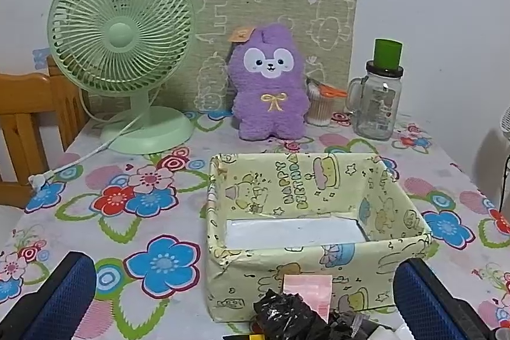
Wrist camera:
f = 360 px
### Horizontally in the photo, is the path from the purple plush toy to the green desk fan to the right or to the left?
left

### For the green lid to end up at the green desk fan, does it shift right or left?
left

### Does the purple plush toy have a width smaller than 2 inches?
No

